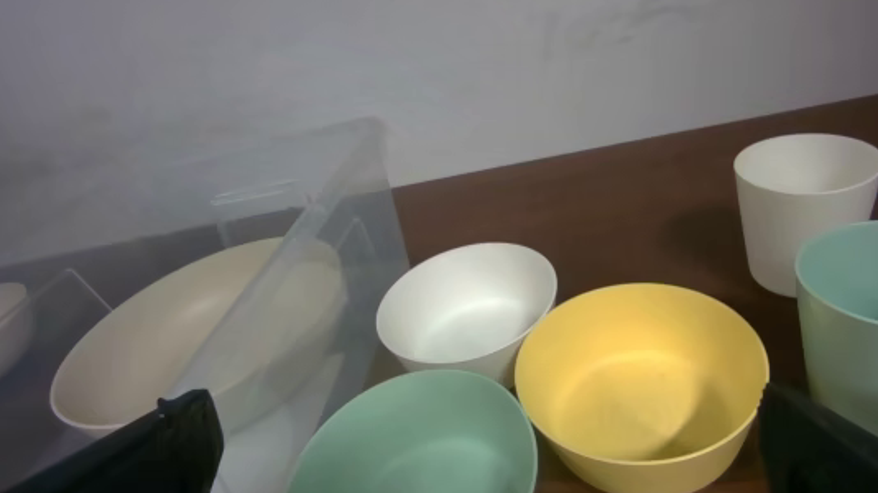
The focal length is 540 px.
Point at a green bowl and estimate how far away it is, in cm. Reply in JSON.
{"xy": [420, 456], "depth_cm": 29.6}
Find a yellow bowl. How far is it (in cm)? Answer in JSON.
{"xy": [642, 362], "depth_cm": 31.7}
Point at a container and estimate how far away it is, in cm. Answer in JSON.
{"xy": [91, 230], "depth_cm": 44.9}
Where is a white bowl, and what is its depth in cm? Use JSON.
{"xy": [464, 308], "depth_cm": 40.2}
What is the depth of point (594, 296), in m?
0.314
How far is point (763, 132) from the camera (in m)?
0.541
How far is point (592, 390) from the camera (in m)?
0.311
